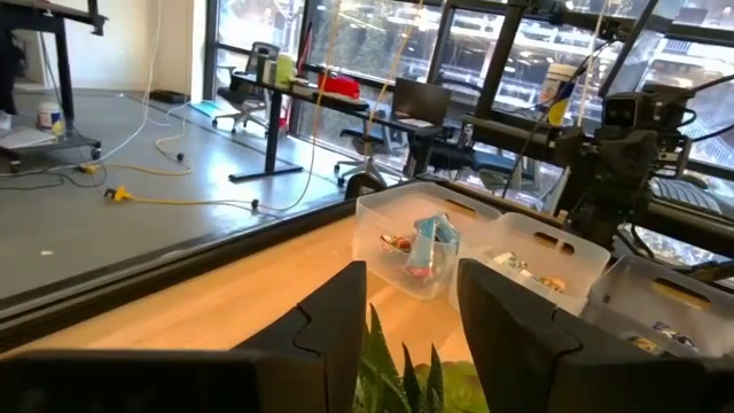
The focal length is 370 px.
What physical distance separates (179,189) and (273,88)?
0.877 metres

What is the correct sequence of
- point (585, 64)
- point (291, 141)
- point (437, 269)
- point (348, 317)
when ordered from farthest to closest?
point (291, 141) > point (585, 64) > point (437, 269) > point (348, 317)

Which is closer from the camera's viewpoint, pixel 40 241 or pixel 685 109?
pixel 685 109

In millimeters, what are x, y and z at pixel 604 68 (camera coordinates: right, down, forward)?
(679, -412, 1064)

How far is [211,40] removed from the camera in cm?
389.9

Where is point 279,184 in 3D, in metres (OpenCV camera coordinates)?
(-0.685, -0.198, 2.794)

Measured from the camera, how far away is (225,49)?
12.683 feet

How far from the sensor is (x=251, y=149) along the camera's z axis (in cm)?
336.9

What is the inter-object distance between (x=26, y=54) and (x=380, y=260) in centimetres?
432.2

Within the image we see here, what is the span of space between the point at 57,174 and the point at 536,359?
287.4cm

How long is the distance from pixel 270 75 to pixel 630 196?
7.231ft

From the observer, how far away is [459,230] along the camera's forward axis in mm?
655

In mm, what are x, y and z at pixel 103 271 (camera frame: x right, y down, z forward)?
(-1108, 253, 1527)

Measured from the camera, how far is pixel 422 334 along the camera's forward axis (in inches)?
14.83

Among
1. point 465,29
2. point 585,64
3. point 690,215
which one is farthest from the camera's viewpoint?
point 465,29

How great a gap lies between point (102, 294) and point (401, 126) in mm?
1774

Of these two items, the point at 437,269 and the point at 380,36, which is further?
the point at 380,36

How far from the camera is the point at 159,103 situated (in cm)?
405.6

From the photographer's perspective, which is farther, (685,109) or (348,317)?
(685,109)

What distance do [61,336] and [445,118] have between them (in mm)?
2234

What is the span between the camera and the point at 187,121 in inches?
147.29

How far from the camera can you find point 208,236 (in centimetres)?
194.3

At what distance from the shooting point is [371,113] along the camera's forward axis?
2.086 meters
